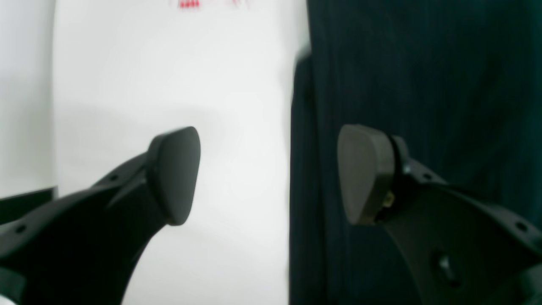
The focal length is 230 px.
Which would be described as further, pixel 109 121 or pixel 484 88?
pixel 109 121

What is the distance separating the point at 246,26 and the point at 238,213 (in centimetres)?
17.6

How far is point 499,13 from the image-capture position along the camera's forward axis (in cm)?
16.9

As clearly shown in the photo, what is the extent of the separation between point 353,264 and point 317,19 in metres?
0.216

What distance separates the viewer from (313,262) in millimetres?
209

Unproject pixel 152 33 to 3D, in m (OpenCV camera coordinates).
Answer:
(-0.127, -0.125, 0.236)

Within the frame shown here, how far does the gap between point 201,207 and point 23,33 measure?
0.324 m

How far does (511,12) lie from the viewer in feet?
0.546

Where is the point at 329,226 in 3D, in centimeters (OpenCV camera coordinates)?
(4.8, 6.3, 20.4)

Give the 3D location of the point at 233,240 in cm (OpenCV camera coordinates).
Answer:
(-4.1, 8.4, 22.6)

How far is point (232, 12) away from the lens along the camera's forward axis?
0.707ft

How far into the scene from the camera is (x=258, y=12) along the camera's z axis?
21.0 centimetres

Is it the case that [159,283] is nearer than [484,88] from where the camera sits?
No

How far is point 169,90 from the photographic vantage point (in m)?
0.235

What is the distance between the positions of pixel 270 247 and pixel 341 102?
0.485 ft

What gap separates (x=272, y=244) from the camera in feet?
0.715

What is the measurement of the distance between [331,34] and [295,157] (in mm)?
110

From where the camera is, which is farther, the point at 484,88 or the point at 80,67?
the point at 80,67

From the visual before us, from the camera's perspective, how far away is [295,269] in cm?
21.4

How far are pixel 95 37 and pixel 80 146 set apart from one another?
12.5 cm

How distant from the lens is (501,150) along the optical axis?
17.2cm
